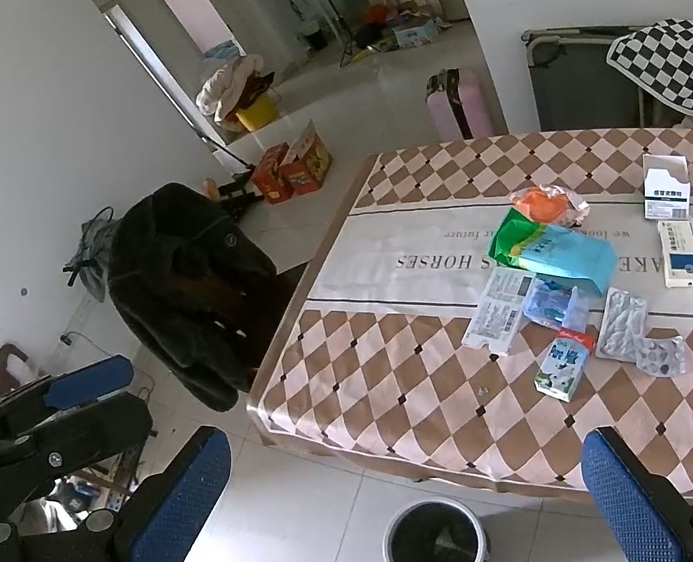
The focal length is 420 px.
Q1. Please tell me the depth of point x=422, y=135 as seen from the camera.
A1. 96.2 inches

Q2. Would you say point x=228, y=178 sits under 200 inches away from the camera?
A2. Yes

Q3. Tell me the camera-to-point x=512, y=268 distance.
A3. 24.5 inches

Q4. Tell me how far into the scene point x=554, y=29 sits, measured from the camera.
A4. 44.5 inches

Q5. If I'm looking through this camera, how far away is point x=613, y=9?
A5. 37.3 inches

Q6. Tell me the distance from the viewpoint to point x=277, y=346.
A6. 30.2 inches

